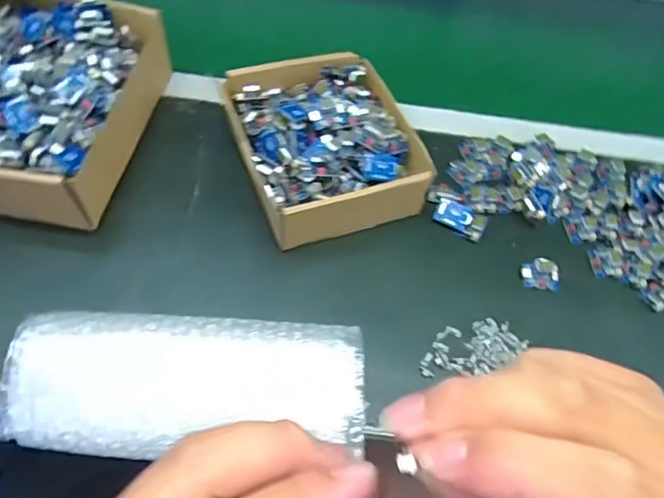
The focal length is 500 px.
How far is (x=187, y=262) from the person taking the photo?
1.416 feet

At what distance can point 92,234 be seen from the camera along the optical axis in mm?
423

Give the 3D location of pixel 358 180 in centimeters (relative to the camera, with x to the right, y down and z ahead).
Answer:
(2.2, -5.9, 43.4)

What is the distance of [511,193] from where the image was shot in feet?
1.57

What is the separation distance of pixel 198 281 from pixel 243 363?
11.7cm

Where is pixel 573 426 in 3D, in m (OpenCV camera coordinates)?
(0.064, 0.047, 0.135)

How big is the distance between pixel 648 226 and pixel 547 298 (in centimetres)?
13.5

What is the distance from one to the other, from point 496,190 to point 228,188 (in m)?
0.26

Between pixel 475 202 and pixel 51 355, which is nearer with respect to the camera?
pixel 51 355

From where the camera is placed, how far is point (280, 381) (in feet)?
1.10

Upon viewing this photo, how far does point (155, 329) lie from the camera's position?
34.0cm

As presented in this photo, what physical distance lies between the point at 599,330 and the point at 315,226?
25.5 centimetres

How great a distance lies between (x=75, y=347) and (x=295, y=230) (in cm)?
18.8

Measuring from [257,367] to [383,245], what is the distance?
0.583 feet

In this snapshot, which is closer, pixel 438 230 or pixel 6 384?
pixel 6 384

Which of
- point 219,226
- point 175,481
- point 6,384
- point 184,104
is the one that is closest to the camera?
point 175,481

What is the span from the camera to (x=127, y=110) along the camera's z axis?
0.47 metres

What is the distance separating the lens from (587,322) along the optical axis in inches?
17.04

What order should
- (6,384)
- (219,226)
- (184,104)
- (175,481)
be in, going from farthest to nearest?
(184,104), (219,226), (6,384), (175,481)

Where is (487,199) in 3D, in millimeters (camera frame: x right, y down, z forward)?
(144, -46, 471)

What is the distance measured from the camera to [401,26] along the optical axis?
1062 millimetres

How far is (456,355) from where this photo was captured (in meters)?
0.39

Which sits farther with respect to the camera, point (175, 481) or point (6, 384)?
point (6, 384)
